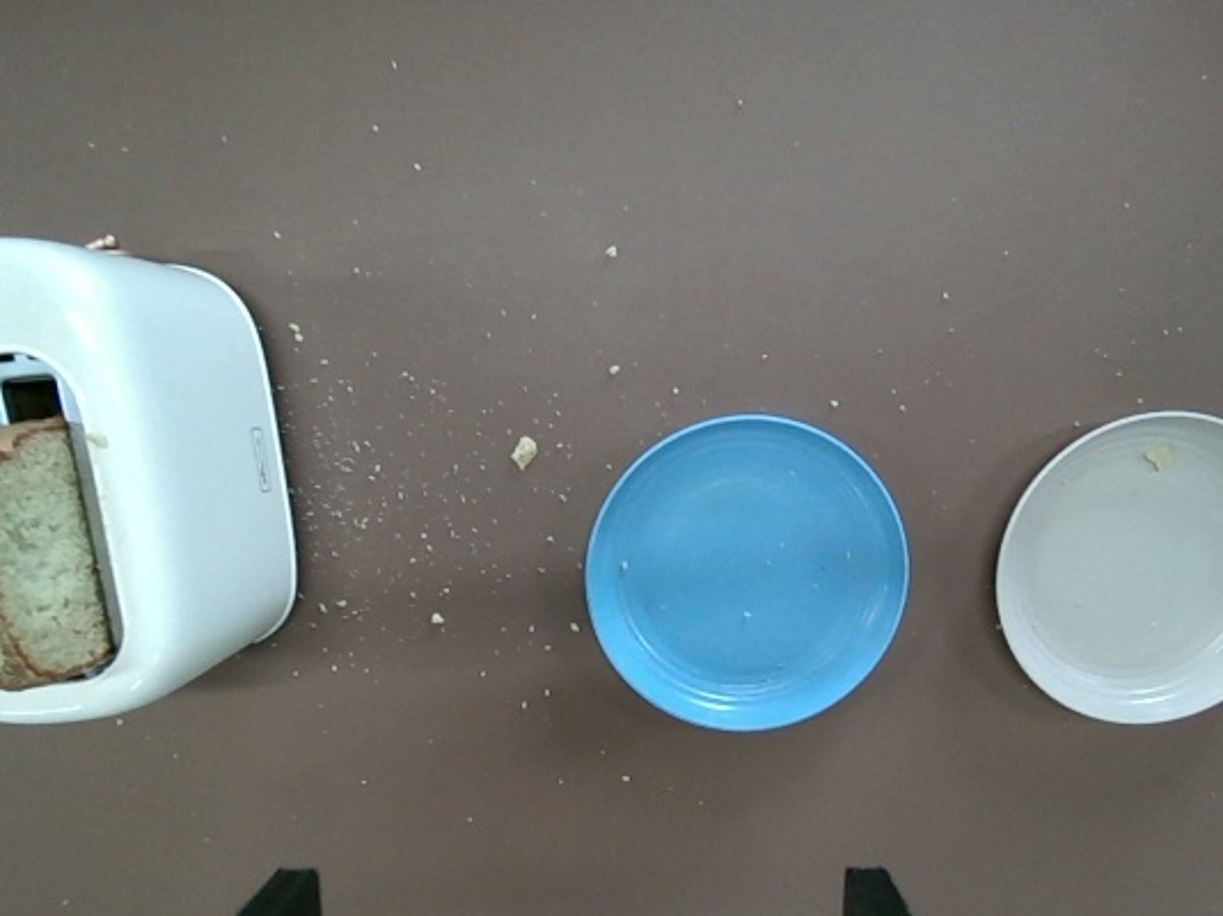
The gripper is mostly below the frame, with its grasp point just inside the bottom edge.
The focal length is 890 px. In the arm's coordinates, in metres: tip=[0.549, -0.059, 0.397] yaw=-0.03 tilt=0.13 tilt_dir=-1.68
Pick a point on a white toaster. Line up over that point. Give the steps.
White toaster: at (21, 330)
Going straight down, the gripper lands at: (631, 517)
Error right in the image ≈ -0.258 m
Error up in the image ≈ 0.112 m
Image right, in the arm's axes = (cos(yaw), sin(yaw)) = (cos(-0.03), sin(-0.03)) = (1.000, -0.030)
Image up, in the arm's axes = (-sin(yaw), cos(yaw)) = (0.030, 1.000)
Move = error right · image right + error up · image up = -0.258 · (1.000, -0.030) + 0.112 · (0.030, 1.000) = (-0.255, 0.120) m
Target = tip + move = (0.549, -0.059) + (-0.255, 0.120) = (0.294, 0.061) m
Distance to move = √((-0.255)² + 0.120²) = 0.282 m
Lined up before moving (within 0.02 m)? 0.282 ≥ 0.02, so no
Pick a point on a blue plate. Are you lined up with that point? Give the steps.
Blue plate: at (750, 555)
Going straight down, the gripper lands at: (631, 517)
Error right in the image ≈ 0.073 m
Error up in the image ≈ -0.026 m
Image right, in the arm's axes = (cos(yaw), sin(yaw)) = (cos(-0.03), sin(-0.03)) = (1.000, -0.030)
Image up, in the arm's axes = (-sin(yaw), cos(yaw)) = (0.030, 1.000)
Move = error right · image right + error up · image up = 0.073 · (1.000, -0.030) + (-0.026) · (0.030, 1.000) = (0.072, -0.028) m
Target = tip + move = (0.549, -0.059) + (0.072, -0.028) = (0.621, -0.087) m
Distance to move = √(0.072² + (-0.028)²) = 0.077 m
Lined up (within 0.02 m)? 0.077 ≥ 0.02, so no
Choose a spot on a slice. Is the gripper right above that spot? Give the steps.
Slice: at (17, 566)
Going straight down, the gripper lands at: (631, 517)
Error right in the image ≈ -0.243 m
Error up in the image ≈ 0.019 m, after correcting for the viewing angle (in raw pixels, the point is below the landing spot)
Image right, in the arm's axes = (cos(yaw), sin(yaw)) = (cos(-0.03), sin(-0.03)) = (1.000, -0.030)
Image up, in the arm's axes = (-sin(yaw), cos(yaw)) = (0.030, 1.000)
Move = error right · image right + error up · image up = -0.243 · (1.000, -0.030) + 0.019 · (0.030, 1.000) = (-0.242, 0.026) m
Target = tip + move = (0.549, -0.059) + (-0.242, 0.026) = (0.307, -0.033) m
Distance to move = √((-0.242)² + 0.026²) = 0.243 m
Lined up (within 0.02 m)? 0.243 ≥ 0.02, so no
